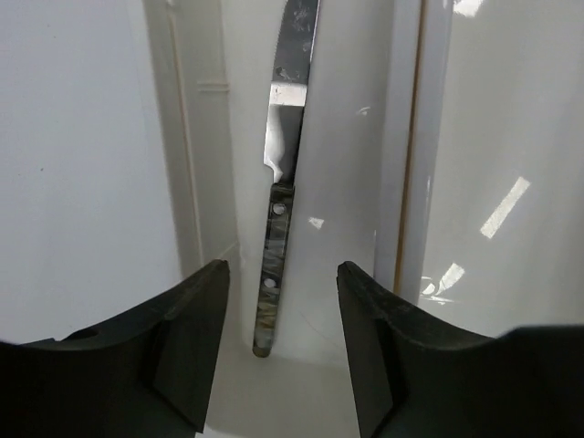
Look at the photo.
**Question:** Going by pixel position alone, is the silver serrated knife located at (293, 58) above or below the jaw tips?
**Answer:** above

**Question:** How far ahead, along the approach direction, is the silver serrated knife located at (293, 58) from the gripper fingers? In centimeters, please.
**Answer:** 8.4

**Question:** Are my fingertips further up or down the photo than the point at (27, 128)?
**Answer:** down

